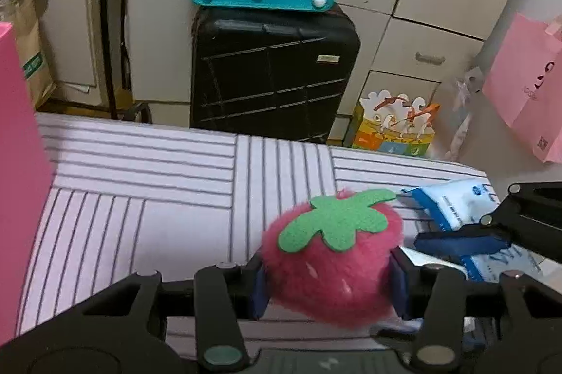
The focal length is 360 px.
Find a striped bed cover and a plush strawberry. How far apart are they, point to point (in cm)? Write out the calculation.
Striped bed cover: pixel (138, 196), depth: about 19.7 cm
Plush strawberry: pixel (333, 255), depth: about 11.9 cm
Gap across the image: about 11.5 cm
Depth gap = 19.7 - 11.9 = 7.8 cm
Straight-line distance = sqrt(gap across the image^2 + depth gap^2) = sqrt(11.5^2 + 7.8^2) = 13.9 cm
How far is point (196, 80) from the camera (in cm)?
69.6
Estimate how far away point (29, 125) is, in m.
0.144
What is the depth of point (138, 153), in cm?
21.7
